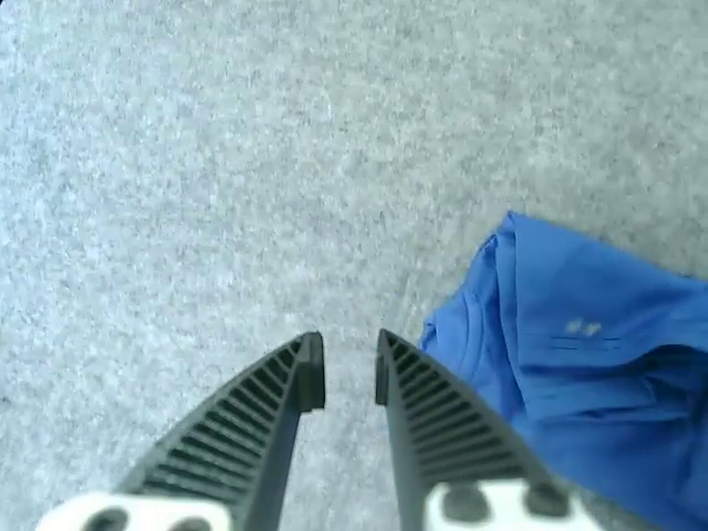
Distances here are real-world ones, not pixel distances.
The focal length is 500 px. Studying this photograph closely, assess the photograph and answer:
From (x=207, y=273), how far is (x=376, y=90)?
0.166 metres

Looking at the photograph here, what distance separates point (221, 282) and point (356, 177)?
11.1 centimetres

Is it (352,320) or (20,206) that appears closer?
(352,320)

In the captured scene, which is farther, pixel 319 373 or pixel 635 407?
pixel 635 407

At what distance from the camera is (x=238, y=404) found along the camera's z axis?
0.101m

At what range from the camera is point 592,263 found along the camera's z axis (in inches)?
10.57

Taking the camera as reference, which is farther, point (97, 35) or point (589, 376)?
point (97, 35)

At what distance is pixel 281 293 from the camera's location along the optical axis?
1.034ft

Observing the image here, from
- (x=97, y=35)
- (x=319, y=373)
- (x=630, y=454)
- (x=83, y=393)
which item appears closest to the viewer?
(x=319, y=373)

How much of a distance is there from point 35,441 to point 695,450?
38.0 cm

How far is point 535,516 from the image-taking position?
0.072 meters

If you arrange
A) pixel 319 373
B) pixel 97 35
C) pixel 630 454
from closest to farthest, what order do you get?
1. pixel 319 373
2. pixel 630 454
3. pixel 97 35

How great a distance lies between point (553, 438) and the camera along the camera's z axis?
0.863ft

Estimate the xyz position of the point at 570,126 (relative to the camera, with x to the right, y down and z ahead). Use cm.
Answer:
(13.6, -8.8, 31.3)

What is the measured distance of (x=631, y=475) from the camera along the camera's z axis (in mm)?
258

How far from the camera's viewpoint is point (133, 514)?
0.233 feet

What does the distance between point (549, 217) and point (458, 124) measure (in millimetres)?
82

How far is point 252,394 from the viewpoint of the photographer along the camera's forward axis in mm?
108

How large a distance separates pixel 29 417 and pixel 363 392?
0.213 meters

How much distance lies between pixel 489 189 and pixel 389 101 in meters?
0.089

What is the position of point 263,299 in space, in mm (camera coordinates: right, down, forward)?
(-56, 20, 316)

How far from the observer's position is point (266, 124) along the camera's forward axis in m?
0.341

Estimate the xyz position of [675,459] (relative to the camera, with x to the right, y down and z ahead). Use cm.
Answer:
(16.7, 9.9, 25.7)
